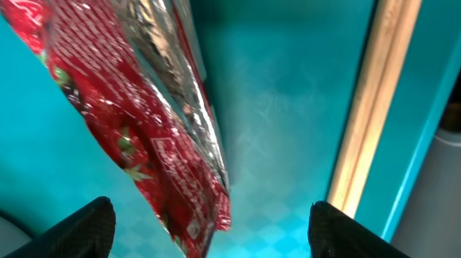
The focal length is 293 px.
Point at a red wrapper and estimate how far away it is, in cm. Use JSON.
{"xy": [131, 82], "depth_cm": 8.1}
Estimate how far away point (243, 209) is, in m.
0.155
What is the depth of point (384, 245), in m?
0.064
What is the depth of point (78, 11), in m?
0.068
